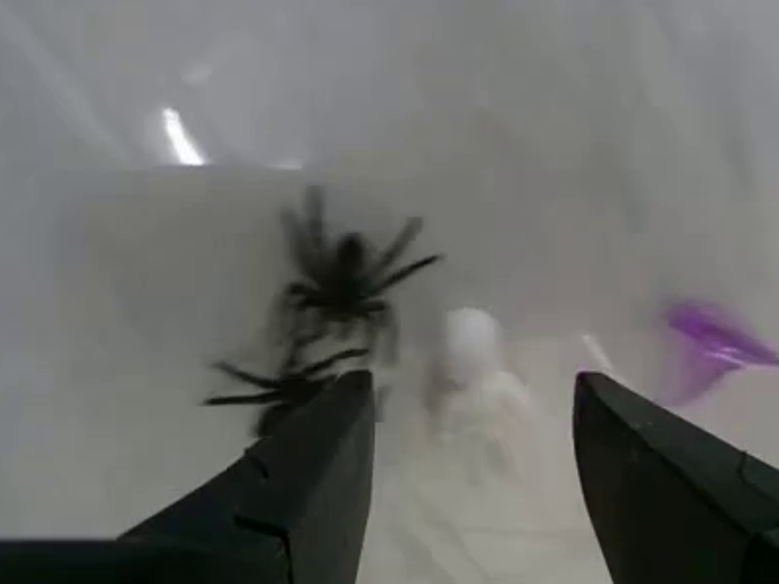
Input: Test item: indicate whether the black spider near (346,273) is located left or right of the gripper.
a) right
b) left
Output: b)
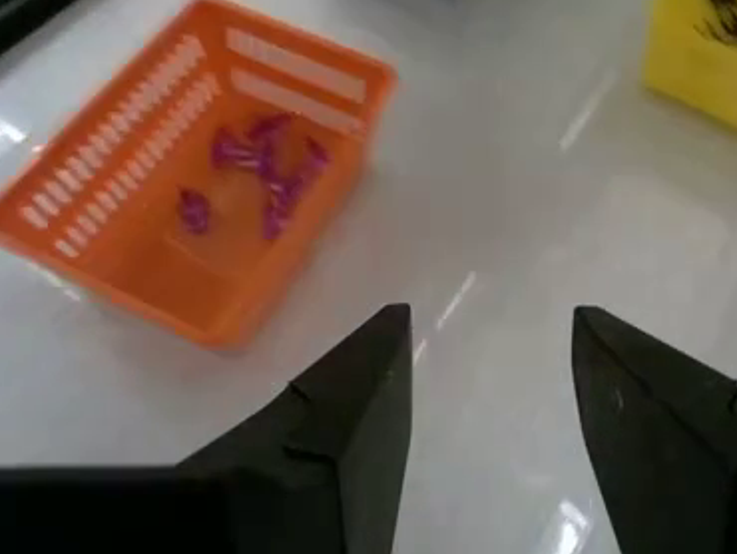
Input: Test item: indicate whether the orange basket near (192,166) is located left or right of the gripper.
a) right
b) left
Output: b)
